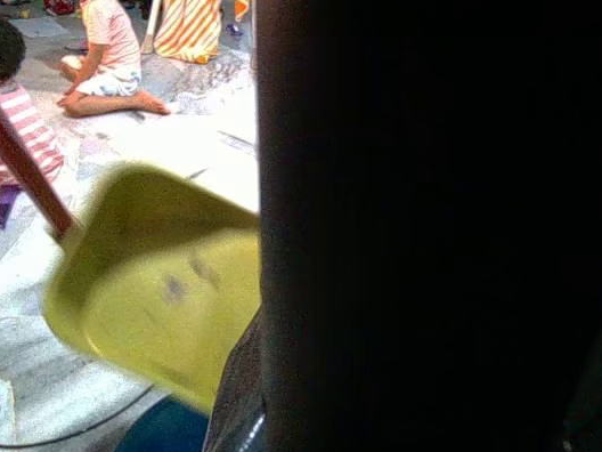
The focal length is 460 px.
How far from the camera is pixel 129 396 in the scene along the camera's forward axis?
0.89m

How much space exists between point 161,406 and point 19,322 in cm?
58.3

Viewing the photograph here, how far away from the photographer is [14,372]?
0.91m

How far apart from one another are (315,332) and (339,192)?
20mm

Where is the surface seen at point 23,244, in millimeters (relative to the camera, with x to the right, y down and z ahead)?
(-692, 47, 1167)

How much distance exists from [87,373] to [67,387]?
0.04 meters

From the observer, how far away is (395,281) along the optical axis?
6.1 cm

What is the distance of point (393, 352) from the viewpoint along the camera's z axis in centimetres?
6.2

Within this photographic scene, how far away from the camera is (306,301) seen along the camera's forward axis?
64 millimetres

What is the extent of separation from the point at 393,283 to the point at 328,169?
0.056 feet

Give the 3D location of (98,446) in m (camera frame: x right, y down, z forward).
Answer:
(-0.359, 0.392, 0.823)

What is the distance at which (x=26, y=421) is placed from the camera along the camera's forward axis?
0.84m

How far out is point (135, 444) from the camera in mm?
560

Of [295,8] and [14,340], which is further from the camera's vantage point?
[14,340]

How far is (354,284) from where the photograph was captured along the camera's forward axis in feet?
0.20

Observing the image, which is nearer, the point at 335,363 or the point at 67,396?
the point at 335,363

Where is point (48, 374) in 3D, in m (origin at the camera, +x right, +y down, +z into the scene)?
(-0.495, 0.292, 0.912)

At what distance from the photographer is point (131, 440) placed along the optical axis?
1.825ft

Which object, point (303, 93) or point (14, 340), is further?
point (14, 340)
